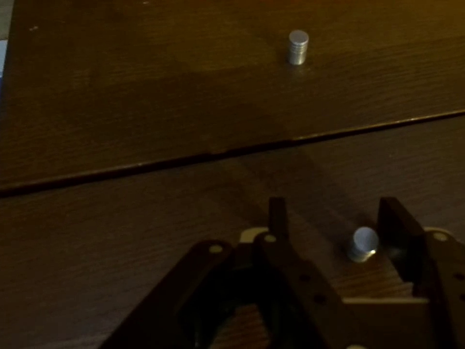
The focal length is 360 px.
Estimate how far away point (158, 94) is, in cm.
19.9
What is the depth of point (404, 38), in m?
0.222
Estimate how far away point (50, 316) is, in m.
0.148
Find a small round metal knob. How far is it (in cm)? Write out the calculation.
Pixel: (363, 244)
Edges: (351, 240), (377, 250)
Span in the image = sqrt((377 - 351)^2 + (250 - 240)^2) = 28 px
Physical span: about 1.2 cm
Distance = focal length * physical span / span in the image = 360 * 1.2 / 28 = 15.4 cm
